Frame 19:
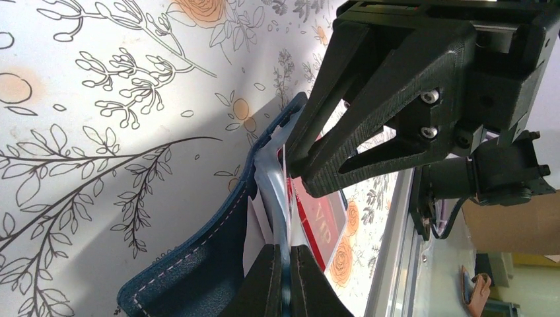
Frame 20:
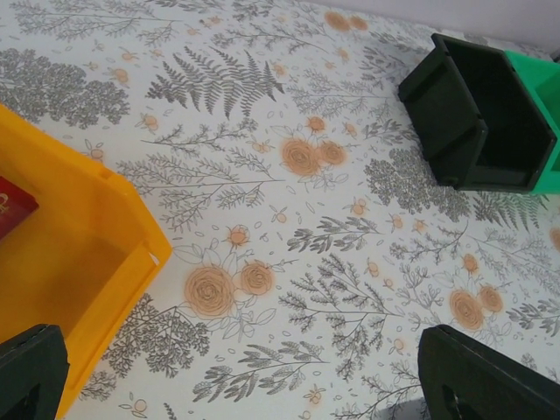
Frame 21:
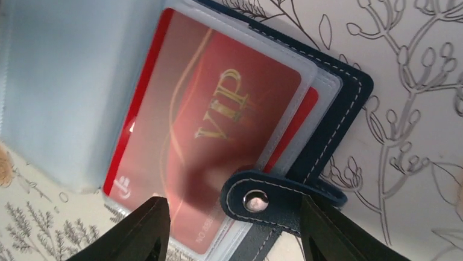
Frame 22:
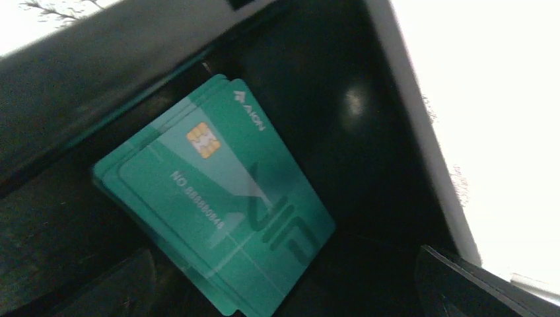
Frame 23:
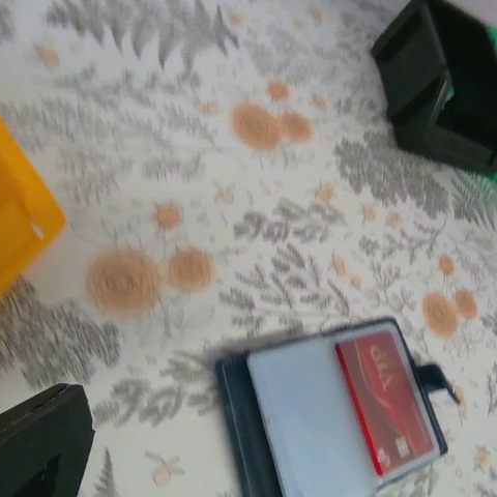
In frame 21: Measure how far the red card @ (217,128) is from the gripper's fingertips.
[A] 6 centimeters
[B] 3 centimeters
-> [B] 3 centimeters
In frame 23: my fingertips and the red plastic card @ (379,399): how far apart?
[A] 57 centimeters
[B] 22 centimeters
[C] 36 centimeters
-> [B] 22 centimeters
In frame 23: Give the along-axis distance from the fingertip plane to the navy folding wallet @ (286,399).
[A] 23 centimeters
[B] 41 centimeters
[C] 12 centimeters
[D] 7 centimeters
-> [C] 12 centimeters
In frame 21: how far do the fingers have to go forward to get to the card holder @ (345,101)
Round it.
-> 1 centimeter.
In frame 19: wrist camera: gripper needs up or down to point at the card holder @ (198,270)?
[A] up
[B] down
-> [B] down
